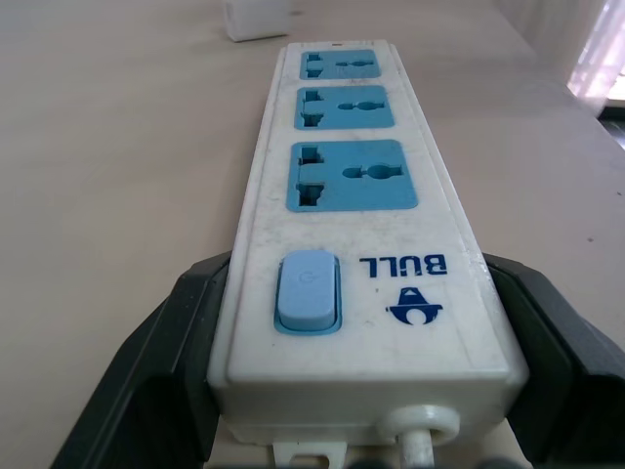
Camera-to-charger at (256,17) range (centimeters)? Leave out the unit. 26.0
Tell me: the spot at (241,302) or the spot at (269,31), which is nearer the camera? spot at (241,302)
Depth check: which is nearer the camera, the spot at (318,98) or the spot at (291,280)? spot at (291,280)
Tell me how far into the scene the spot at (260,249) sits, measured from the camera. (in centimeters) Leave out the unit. 8.5
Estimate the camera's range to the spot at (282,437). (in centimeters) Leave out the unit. 7.7
